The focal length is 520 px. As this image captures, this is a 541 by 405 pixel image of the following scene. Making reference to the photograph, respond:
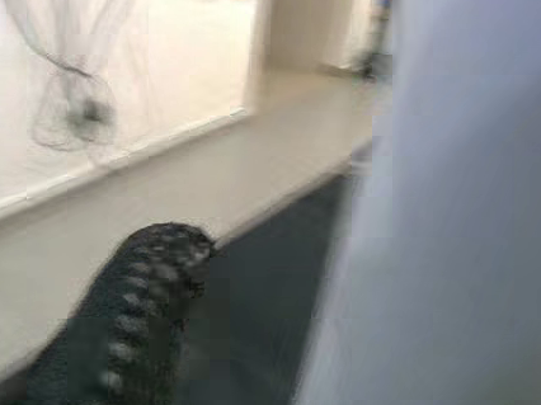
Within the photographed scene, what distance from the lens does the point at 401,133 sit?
0.064 metres

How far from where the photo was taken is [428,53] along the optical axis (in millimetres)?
61

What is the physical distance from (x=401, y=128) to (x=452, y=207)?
0.039ft

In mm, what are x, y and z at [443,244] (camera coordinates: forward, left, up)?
(61, -21, -5)

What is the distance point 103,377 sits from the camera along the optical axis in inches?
2.56

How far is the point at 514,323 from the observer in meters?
0.062

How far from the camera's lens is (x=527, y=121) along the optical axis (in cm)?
5.3

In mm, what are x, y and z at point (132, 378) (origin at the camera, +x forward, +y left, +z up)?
(66, 18, -23)

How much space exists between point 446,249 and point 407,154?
0.041ft

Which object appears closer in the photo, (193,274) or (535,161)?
(535,161)

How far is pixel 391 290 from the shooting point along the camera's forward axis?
6.6 cm

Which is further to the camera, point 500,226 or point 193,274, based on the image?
point 193,274

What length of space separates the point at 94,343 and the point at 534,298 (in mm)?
56

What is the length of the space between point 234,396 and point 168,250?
21.1cm

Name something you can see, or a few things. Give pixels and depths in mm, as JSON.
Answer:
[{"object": "pale leg", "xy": [499, 231], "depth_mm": 58}]

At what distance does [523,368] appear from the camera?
0.063 metres

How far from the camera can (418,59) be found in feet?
0.206
